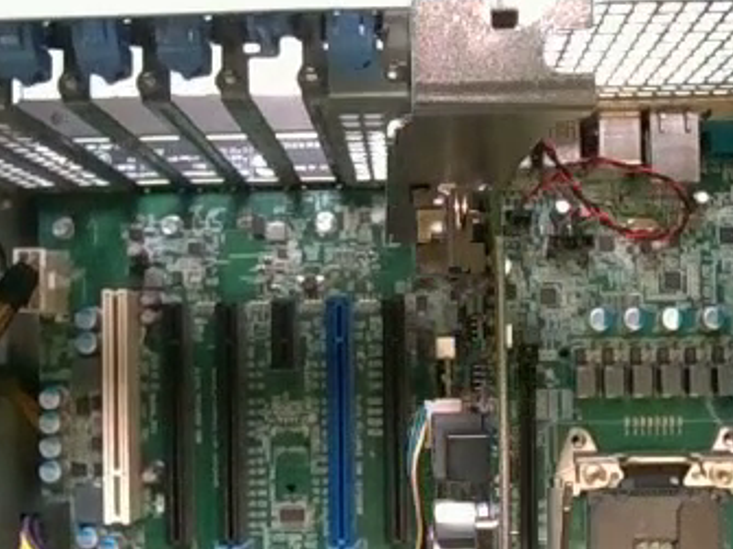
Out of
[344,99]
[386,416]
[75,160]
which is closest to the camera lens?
[344,99]

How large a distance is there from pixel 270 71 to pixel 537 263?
14.1cm

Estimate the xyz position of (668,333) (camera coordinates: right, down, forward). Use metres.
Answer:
(0.112, 0.022, 0.317)

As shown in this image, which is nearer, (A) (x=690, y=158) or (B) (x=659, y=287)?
(A) (x=690, y=158)

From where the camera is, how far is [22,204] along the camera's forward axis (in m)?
0.333

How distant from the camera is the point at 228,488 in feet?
1.021

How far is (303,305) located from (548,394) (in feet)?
0.321

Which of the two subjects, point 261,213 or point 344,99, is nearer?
point 344,99

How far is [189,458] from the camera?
321 millimetres

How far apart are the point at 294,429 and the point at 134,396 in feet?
0.199

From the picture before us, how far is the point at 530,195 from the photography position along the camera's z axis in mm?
324

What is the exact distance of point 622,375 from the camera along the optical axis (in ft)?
1.019

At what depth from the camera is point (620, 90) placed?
0.284m

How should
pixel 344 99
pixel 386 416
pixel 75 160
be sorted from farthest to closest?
pixel 386 416, pixel 75 160, pixel 344 99

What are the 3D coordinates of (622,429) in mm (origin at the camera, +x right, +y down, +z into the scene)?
(95, 58, 315)

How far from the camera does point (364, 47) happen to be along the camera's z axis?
210 mm

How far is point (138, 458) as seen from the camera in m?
0.321

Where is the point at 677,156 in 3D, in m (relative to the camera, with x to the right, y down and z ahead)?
(0.105, -0.040, 0.295)

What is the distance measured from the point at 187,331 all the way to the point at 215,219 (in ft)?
0.145

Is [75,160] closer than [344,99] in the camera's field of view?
No

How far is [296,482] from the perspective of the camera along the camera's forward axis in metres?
0.320

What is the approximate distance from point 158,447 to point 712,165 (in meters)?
0.233

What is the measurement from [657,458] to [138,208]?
8.48 inches
